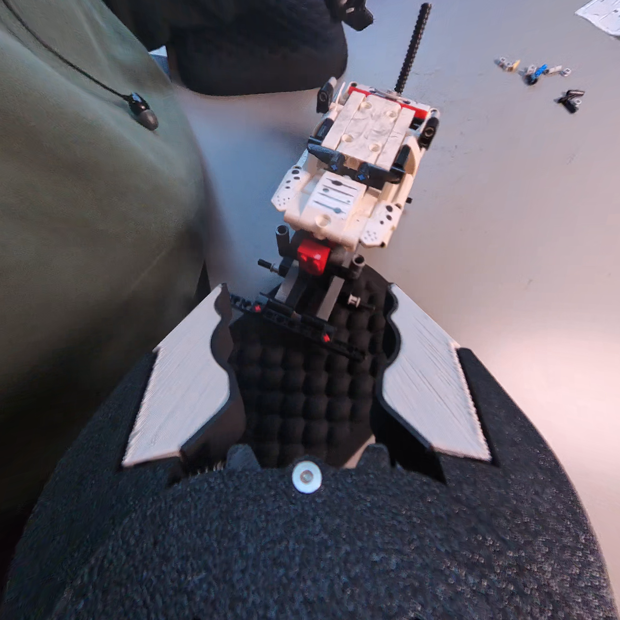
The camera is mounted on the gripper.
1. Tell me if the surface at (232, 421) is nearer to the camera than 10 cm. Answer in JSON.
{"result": true}
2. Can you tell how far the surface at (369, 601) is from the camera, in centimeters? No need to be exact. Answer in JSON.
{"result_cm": 4}
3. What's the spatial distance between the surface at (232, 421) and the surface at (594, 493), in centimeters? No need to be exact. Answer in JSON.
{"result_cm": 27}
